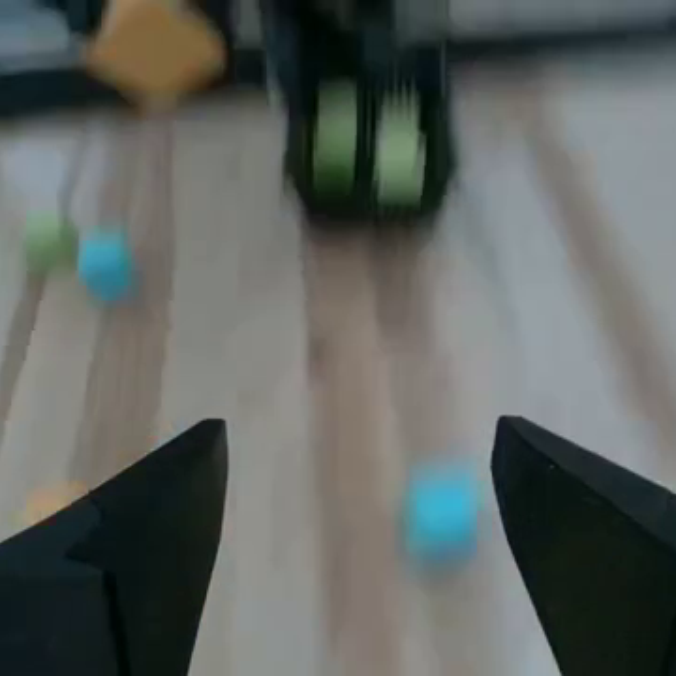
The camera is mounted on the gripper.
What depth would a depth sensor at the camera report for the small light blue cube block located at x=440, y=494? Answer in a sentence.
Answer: The camera sees the small light blue cube block located at x=440, y=494 at a depth of 27.7 centimeters.
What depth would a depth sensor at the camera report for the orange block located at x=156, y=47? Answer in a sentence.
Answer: The camera sees the orange block located at x=156, y=47 at a depth of 17.8 centimeters.
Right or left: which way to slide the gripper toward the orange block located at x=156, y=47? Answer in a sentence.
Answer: Relative to the end effector, the orange block located at x=156, y=47 falls on the left.
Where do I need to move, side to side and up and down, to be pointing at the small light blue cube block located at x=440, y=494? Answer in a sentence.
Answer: For a straight-on approach to the small light blue cube block located at x=440, y=494, shift the end effector 5.1 centimeters right and 10.6 centimeters down.
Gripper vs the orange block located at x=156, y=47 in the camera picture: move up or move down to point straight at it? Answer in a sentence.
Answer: From the wrist cam's viewpoint, getting the tool on the orange block located at x=156, y=47 means going up.
